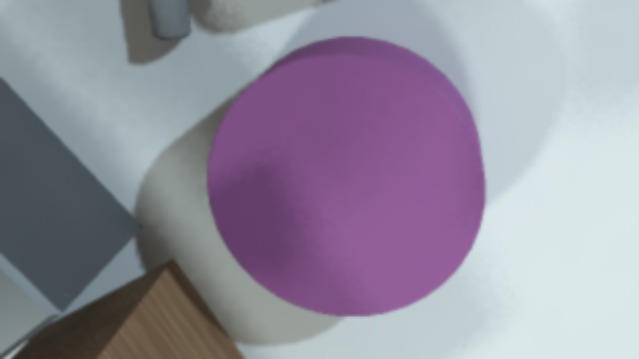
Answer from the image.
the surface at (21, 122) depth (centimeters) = 20
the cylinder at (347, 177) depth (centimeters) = 18
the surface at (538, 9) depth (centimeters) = 18
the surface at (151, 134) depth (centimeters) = 20
